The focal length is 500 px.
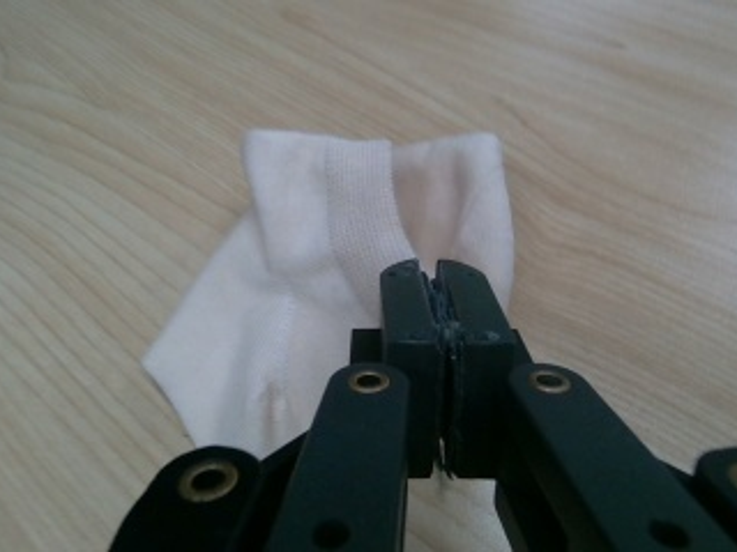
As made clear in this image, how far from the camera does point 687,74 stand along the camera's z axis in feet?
0.61

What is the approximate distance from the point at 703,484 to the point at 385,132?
15.5cm

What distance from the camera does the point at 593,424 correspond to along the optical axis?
0.06 m

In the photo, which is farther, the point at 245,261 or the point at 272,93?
the point at 272,93

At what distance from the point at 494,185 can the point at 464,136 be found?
2.4 cm

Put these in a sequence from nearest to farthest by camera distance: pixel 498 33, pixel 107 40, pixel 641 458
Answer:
pixel 641 458 → pixel 498 33 → pixel 107 40

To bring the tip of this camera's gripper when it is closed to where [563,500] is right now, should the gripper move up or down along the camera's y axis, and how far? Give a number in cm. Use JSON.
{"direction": "down", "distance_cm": 1.8}

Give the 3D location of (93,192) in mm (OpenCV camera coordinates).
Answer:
(-99, -30, 184)

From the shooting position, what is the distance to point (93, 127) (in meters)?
0.20

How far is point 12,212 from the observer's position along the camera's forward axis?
183 mm

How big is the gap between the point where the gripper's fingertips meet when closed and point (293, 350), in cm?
3.4

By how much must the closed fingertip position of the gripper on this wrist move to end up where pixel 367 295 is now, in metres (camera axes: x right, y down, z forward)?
(-0.014, -0.002, 0.006)

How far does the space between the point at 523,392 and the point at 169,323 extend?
0.373 feet

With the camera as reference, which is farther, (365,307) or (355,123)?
(355,123)

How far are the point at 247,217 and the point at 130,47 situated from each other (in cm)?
13.1

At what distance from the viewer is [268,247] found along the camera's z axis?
0.14 m

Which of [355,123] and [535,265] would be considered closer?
[535,265]

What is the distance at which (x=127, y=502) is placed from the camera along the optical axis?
0.12 metres

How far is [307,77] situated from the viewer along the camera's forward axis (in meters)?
0.21

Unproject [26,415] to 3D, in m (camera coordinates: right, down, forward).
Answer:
(-0.093, 0.038, 0.140)

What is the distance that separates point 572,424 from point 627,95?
0.545 ft

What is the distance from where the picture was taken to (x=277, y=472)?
0.203ft

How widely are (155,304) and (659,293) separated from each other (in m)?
0.15

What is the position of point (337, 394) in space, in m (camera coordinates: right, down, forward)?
(-0.004, 0.016, 0.068)

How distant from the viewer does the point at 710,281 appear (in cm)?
13.9

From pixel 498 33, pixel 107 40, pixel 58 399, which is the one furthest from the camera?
pixel 107 40

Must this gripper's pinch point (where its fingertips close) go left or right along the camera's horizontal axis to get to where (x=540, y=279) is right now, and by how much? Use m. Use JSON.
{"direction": "right", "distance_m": 0.037}
